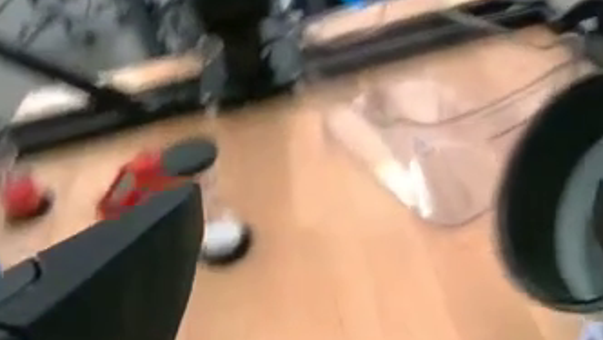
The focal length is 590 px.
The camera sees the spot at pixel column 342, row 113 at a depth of 0.642 metres.
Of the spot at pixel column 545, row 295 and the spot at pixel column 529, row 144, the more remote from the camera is the spot at pixel column 529, row 144.
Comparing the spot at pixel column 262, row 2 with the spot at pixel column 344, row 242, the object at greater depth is the spot at pixel column 262, row 2.
